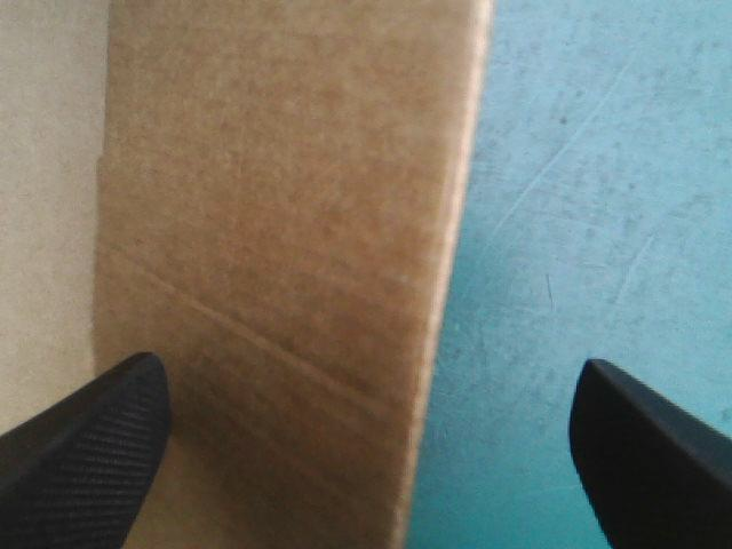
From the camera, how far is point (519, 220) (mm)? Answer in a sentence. In this image, the depth of point (519, 220) is roughly 190 mm.
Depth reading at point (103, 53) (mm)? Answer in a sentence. Measured from the camera, point (103, 53) is 181 mm away.
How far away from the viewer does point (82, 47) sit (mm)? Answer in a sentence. The distance from the camera to point (82, 47) is 180 mm.
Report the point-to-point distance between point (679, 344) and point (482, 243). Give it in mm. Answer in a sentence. Measured point to point, point (679, 344) and point (482, 243) are 77 mm apart.
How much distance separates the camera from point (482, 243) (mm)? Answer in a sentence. From where the picture was taken, point (482, 243) is about 191 mm away.
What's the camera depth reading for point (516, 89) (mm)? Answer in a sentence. From the lens, point (516, 89) is about 185 mm away.
